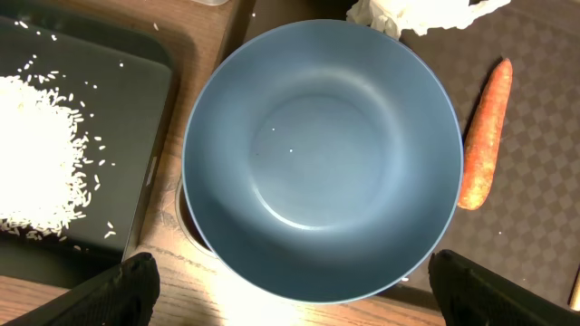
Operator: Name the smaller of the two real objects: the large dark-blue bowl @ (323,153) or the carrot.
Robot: carrot
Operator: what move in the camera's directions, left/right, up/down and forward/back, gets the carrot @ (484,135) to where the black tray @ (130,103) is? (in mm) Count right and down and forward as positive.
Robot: (-292, -25, -9)
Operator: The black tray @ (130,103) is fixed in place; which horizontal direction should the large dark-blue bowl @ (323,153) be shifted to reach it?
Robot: left
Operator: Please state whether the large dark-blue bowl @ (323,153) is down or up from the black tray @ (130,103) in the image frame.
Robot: down
